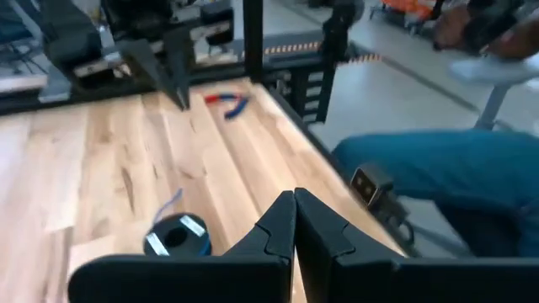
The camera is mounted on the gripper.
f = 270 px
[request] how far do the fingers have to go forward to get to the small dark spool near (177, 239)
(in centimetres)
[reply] 16.0
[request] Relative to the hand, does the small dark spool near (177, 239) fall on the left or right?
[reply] left
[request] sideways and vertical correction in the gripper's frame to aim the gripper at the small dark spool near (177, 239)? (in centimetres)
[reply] left 11.8; down 14.1
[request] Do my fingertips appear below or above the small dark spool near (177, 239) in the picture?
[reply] above
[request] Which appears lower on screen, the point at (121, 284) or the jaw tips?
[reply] the point at (121, 284)
